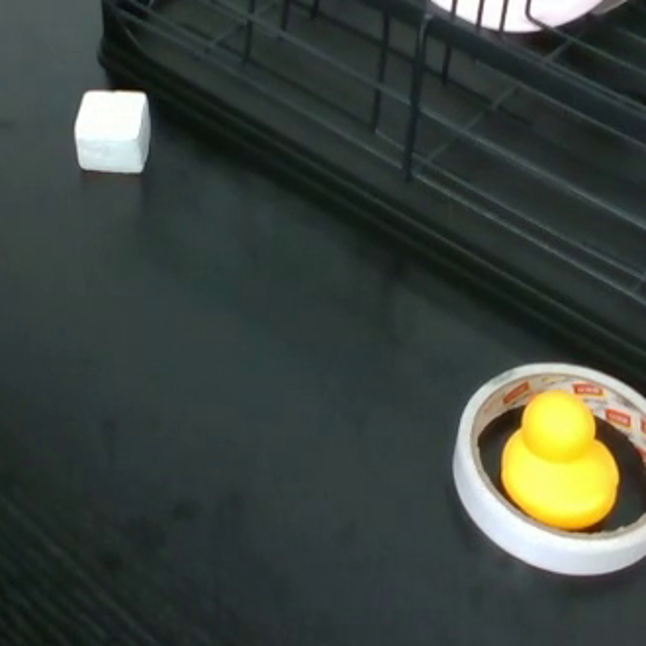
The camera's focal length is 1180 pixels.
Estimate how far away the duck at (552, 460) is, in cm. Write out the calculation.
Actual size ≈ 5.5 cm
Endpoints: (526, 406), (585, 528)
Size in the image = sqrt((585 - 526)^2 + (528 - 406)^2) = 136 px
Depth = focal length * actual size / size in the image = 1180 * 5.5 / 136 = 47.7 cm
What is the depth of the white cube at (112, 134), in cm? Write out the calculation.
Actual size ≈ 4.2 cm
Endpoints: (112, 92), (112, 171)
Size in the image = 171 - 92 = 79 px
Depth = focal length * actual size / size in the image = 1180 * 4.2 / 79 = 62.7 cm
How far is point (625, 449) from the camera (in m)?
0.541
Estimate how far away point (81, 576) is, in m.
0.475
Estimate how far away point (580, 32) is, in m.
0.753
